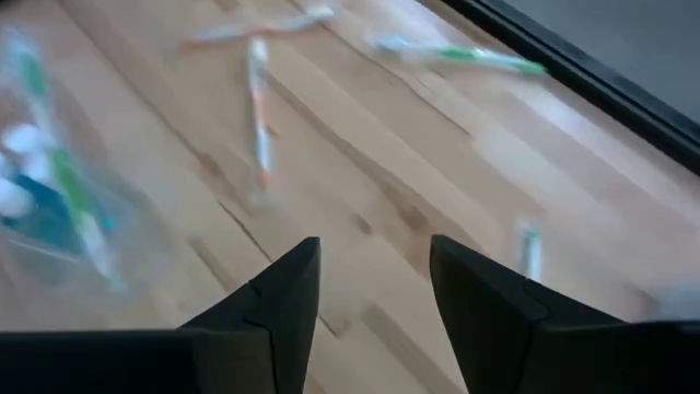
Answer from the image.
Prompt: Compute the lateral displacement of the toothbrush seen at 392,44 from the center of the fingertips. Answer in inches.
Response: It's 1.5 inches right.

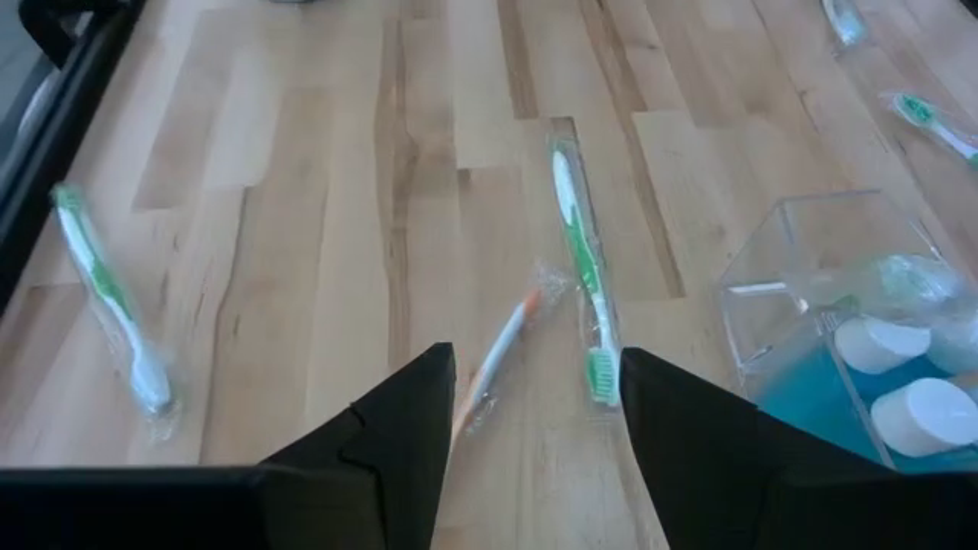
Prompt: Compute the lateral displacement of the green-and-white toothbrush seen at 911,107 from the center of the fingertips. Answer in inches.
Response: It's 11.6 inches right.

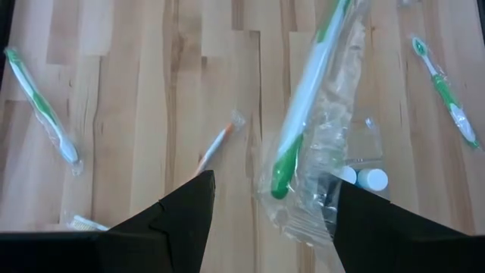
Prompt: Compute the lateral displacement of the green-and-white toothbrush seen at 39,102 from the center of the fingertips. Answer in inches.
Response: It's 11.1 inches left.

